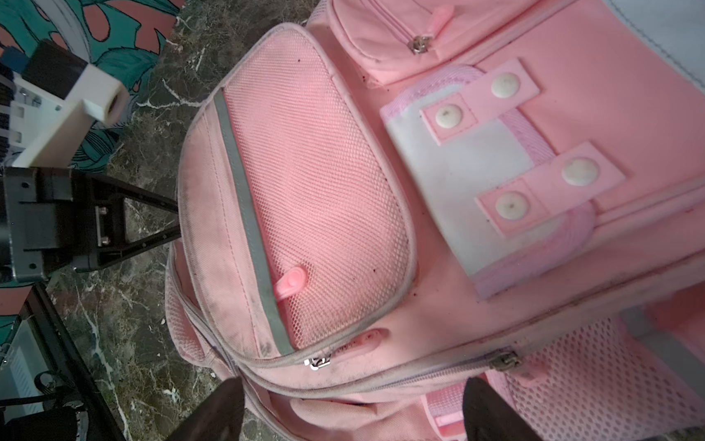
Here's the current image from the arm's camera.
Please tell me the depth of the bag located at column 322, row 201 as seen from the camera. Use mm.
Looks like 168 millimetres.

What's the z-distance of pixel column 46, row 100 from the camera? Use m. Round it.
About 0.19 metres from the camera.

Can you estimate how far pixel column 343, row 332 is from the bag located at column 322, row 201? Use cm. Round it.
Close to 7 centimetres.

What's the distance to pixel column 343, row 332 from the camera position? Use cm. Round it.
14 centimetres or so.

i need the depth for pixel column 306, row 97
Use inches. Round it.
Depth: 8 inches.

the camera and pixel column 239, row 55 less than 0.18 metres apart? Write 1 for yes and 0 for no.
0

